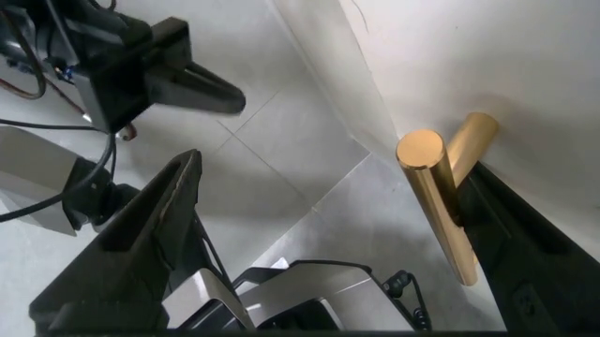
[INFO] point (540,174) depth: 0.196 m
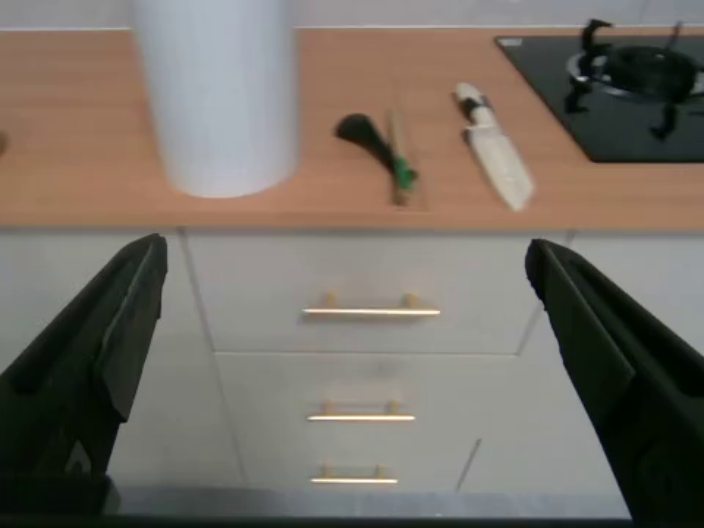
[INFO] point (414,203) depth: 0.416 m
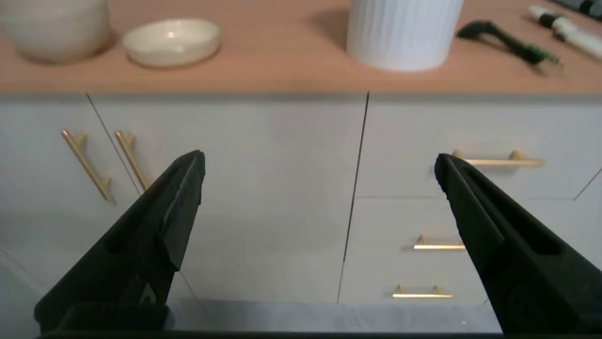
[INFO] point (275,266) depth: 0.645 m
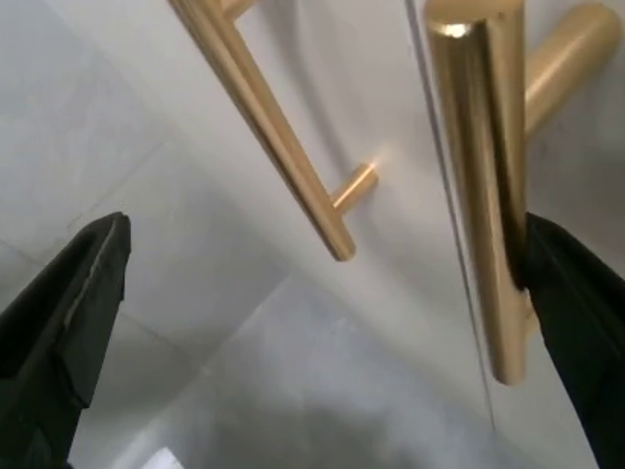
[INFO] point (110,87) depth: 0.507 m
